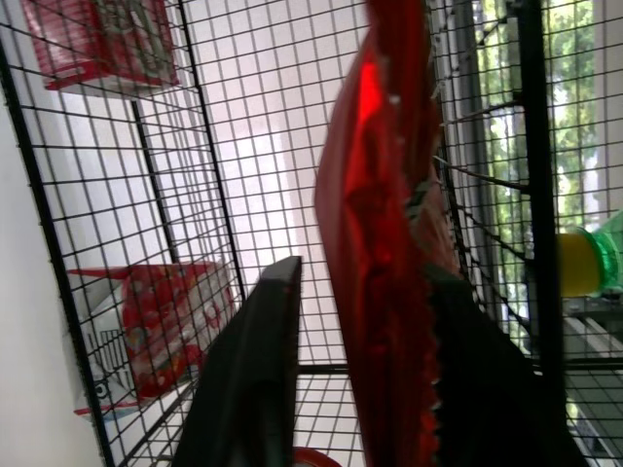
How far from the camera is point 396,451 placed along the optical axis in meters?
0.076

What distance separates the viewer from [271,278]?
8.3cm

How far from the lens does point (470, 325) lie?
7.1 cm

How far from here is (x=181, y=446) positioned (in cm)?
5.9

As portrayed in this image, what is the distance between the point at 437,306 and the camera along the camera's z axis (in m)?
0.077

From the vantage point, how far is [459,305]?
7.4cm

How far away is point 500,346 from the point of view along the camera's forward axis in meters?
0.067
